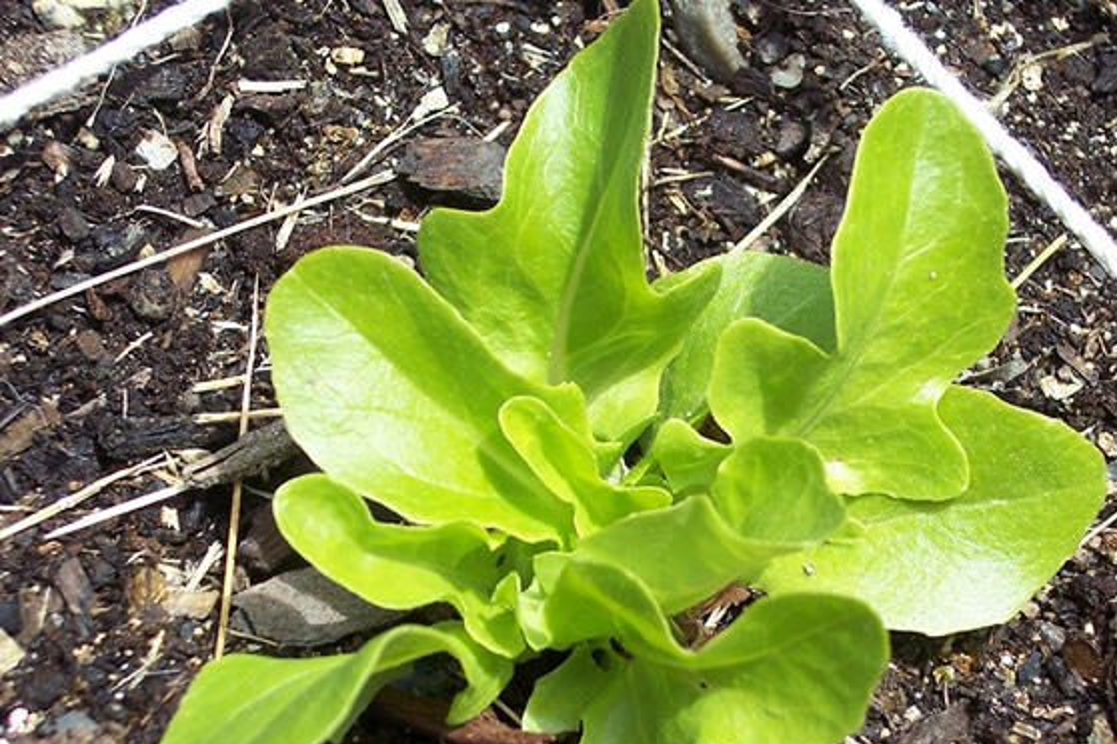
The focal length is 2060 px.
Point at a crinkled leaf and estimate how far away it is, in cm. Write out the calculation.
Position in the image: (885, 311)
Endpoints: (833, 483), (961, 115)
Apparent span = √((961 − 833)² + (483 − 115)²) = 390 px
True span ≈ 6.6 cm
Distance from the camera = focal length × true span / apparent span = 2060 × 6.6 / 390 = 34.9 cm
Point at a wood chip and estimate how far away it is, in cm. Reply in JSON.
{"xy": [457, 733], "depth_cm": 34.5}
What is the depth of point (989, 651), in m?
0.372
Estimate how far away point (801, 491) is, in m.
0.316
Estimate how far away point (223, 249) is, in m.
0.393
